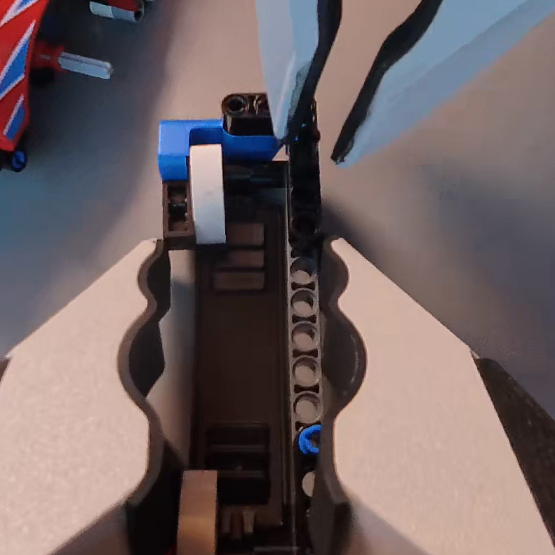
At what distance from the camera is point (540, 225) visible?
0.160 m

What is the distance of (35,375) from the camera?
8.7 cm

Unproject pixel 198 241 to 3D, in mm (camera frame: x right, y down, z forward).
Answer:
(-22, -9, 147)

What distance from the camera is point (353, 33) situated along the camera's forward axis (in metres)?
0.183

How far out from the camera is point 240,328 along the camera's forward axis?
5.84 inches

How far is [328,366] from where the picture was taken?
11.1cm

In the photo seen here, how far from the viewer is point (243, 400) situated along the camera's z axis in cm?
14.2

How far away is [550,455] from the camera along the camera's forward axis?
7.9 centimetres

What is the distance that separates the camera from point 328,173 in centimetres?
16.7

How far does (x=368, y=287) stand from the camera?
0.113 m
